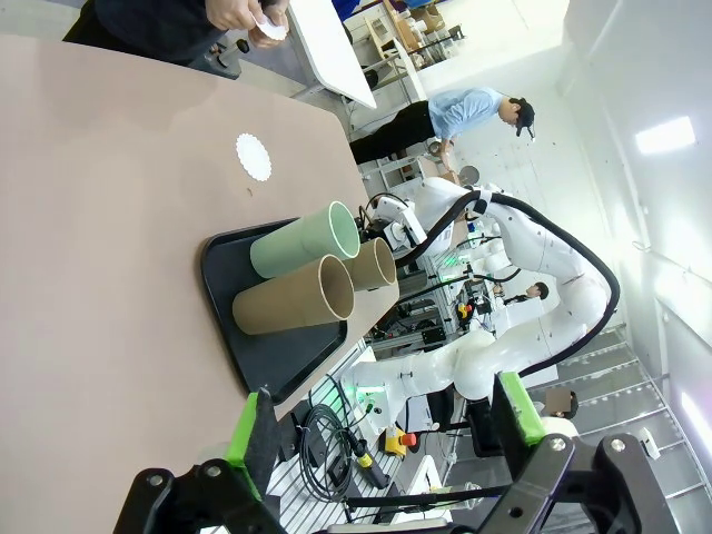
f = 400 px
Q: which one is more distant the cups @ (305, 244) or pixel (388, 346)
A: pixel (388, 346)
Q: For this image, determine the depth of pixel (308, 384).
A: 0.664 meters
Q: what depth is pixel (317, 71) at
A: 1.199 meters
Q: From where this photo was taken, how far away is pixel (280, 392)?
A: 0.600 meters
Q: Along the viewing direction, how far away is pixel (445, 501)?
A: 0.694 meters
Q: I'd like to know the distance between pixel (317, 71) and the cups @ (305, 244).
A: 0.876 meters
